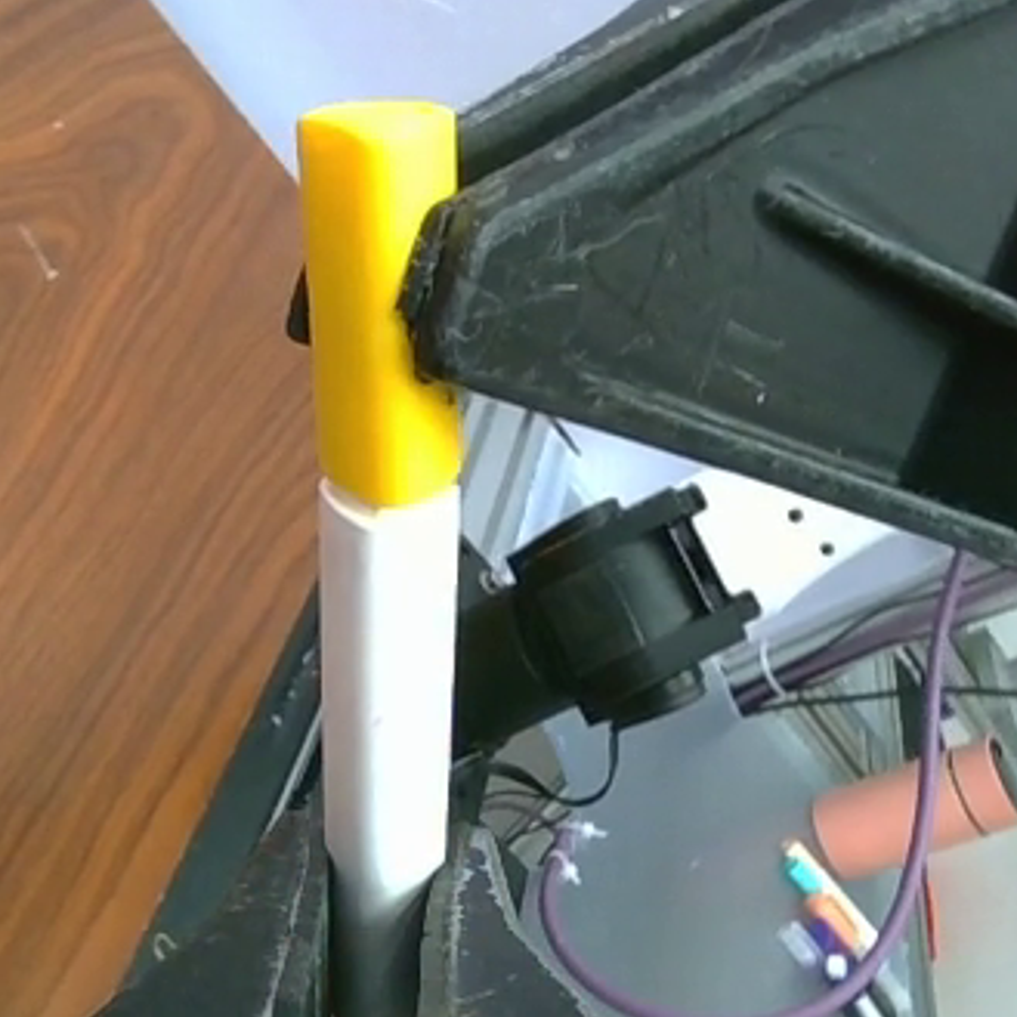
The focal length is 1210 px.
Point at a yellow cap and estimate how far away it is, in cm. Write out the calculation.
Position in the image: (381, 162)
Endpoints: (376, 103), (380, 505)
Apparent size = sqrt((380 - 376)^2 + (505 - 103)^2) = 402 px
Actual size: about 3.2 cm
Distance from the camera = focal length * actual size / apparent size = 1210 * 3.2 / 402 = 9.6 cm
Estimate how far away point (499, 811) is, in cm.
57.3
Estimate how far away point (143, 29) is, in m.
0.611
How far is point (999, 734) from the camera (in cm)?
135.5
